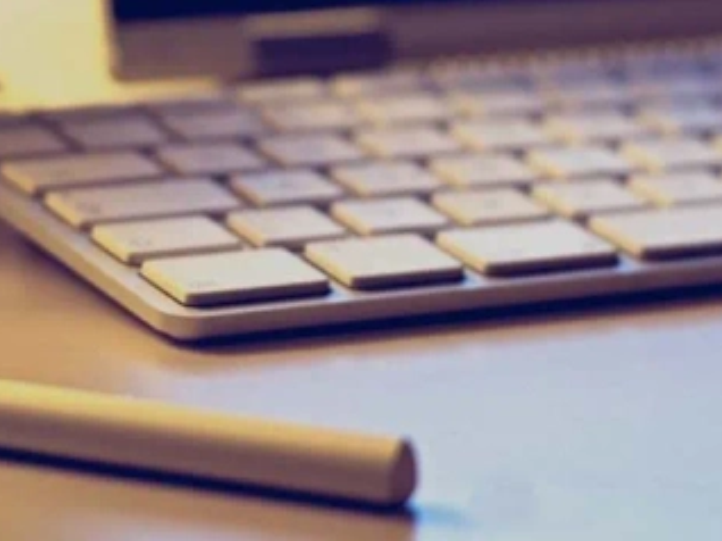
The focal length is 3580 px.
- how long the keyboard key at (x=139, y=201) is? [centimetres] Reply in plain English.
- The physical length of the keyboard key at (x=139, y=201) comes to roughly 2.8 centimetres.
